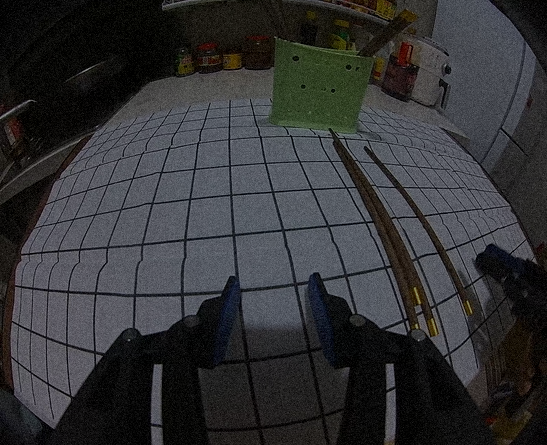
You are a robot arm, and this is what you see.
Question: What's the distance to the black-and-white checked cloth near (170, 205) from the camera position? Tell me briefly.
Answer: Around 0.181 metres.

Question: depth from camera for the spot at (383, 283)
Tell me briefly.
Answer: I'd estimate 0.148 metres.

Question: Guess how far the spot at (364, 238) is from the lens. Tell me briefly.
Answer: Somewhere near 0.173 metres.

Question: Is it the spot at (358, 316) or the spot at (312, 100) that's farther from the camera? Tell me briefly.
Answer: That would be the spot at (312, 100).

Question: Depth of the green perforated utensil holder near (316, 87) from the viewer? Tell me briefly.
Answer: It's 0.235 metres away.

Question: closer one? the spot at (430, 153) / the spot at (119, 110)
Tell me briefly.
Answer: It's the spot at (430, 153).

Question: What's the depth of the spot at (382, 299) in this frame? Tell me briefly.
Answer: 0.140 metres or so.

